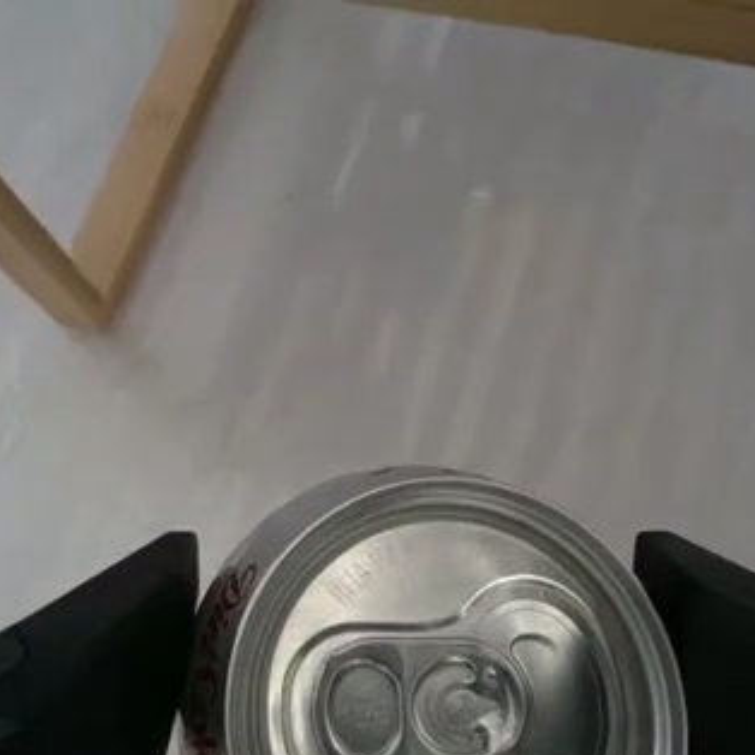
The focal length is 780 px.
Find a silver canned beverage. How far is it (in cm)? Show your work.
Pixel: (434, 720)
Edges: (193, 666), (674, 666)
Size in the image = 674 - 193 = 481 px
True size: about 5.5 cm
Distance from the camera = focal length * true size / size in the image = 780 * 5.5 / 481 = 8.9 cm
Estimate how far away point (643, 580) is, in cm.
9.6
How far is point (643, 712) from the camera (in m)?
0.087
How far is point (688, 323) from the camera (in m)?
0.224
